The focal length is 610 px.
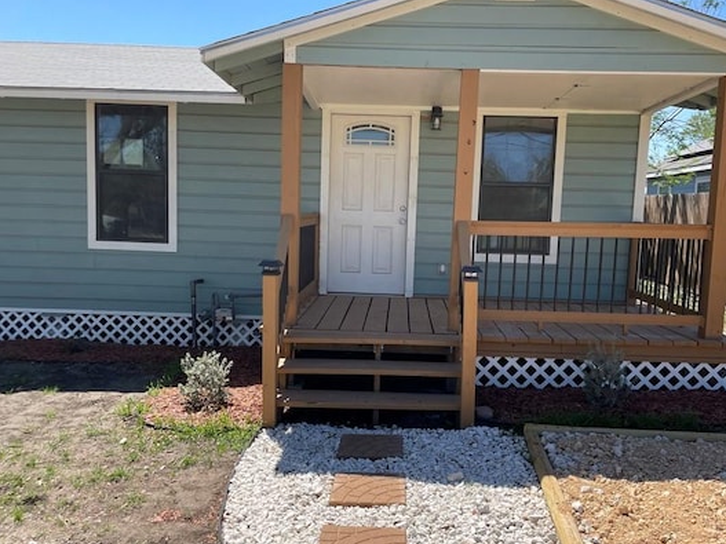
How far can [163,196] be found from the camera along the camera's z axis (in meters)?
6.81

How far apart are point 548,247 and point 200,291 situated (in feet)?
12.9

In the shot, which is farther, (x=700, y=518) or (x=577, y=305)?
(x=577, y=305)

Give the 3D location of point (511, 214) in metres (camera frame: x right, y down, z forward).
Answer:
(1.68, -0.65, 6.87)

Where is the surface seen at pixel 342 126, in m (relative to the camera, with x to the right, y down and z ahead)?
(-0.23, -1.61, 6.80)

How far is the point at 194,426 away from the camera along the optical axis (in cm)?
432

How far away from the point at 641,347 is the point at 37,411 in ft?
15.9

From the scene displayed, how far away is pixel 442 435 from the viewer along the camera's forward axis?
4148 mm

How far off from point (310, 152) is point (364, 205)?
32.6 inches

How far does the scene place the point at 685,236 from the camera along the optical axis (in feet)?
16.2

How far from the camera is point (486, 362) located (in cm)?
517

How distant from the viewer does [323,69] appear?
5.18 meters

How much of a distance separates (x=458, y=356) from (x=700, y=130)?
12.9m

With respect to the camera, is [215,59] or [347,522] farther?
[215,59]

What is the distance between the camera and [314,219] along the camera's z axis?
6.20 metres

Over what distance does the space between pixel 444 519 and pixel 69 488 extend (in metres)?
2.12

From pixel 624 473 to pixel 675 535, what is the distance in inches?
26.2

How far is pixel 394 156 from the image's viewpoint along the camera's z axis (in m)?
6.79

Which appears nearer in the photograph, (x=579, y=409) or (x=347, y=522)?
(x=347, y=522)

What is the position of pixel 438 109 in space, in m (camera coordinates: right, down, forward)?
(0.81, -1.73, 6.54)

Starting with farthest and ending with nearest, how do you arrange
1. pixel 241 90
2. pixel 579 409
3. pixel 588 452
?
pixel 241 90 → pixel 579 409 → pixel 588 452

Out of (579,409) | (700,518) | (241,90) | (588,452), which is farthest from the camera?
(241,90)

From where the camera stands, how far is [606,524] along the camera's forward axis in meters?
2.90
